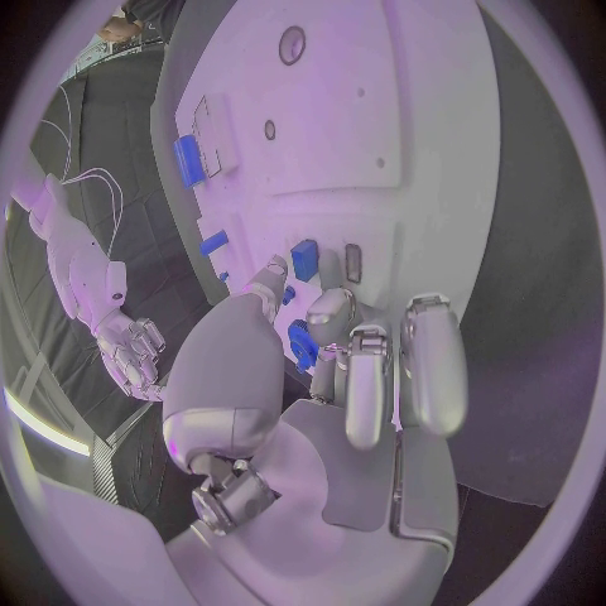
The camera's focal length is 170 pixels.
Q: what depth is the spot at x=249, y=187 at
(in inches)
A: Around 6.2 inches
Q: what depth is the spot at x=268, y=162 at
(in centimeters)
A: Around 11.7 centimeters
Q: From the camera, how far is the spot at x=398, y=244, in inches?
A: Around 3.6 inches
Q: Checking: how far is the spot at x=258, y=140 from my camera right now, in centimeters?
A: Around 11.2 centimeters
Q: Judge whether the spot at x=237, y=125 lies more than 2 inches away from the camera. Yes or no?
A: Yes
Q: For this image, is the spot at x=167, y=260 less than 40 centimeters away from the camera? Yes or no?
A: No
